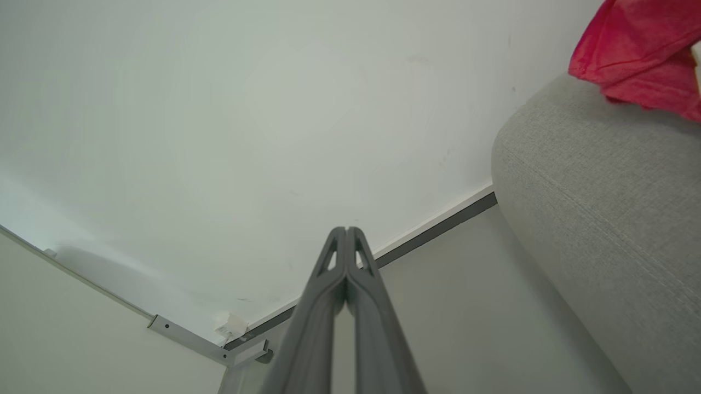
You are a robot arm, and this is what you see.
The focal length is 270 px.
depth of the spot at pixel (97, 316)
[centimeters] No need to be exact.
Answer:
72 cm or so.
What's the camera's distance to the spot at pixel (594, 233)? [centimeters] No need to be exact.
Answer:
Approximately 22 cm.
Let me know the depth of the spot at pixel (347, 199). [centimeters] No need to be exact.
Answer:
Its depth is about 73 cm.
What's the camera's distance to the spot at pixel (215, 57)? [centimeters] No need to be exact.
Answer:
About 54 cm from the camera.
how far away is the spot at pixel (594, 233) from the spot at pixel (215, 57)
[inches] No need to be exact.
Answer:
Approximately 27 in.
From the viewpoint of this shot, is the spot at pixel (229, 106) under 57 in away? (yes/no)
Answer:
yes
